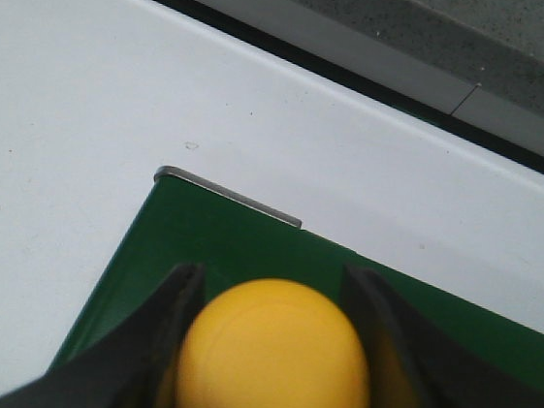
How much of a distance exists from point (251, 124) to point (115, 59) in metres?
0.112

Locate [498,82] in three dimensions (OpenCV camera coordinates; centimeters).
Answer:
(16.5, -8.8, 34.6)

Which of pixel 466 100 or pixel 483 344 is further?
pixel 466 100

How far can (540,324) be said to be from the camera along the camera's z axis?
0.337 meters

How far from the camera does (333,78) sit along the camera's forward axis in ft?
1.317

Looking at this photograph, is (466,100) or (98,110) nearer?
(98,110)

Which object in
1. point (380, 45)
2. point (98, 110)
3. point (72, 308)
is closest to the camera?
point (72, 308)

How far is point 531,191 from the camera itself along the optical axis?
394mm

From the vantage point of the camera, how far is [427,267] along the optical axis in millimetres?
336

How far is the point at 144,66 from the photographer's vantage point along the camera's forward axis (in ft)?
1.172

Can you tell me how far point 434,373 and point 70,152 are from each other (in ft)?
0.940

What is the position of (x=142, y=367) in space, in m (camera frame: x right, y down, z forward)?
(-0.020, 0.025, 0.074)

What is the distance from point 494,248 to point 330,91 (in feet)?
0.576

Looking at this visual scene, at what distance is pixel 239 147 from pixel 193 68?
7.8cm

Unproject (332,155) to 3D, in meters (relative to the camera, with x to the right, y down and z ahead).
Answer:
(0.046, -0.037, 0.362)

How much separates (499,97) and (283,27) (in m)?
0.175

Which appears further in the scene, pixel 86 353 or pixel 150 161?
pixel 150 161

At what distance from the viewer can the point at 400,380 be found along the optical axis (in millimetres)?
83

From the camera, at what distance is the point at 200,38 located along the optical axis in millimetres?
384

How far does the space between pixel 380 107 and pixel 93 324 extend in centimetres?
28.7

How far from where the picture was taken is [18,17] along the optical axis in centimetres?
35.0

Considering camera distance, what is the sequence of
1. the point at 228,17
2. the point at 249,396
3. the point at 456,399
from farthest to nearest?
the point at 228,17
the point at 249,396
the point at 456,399

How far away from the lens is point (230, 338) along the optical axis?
9.5 centimetres
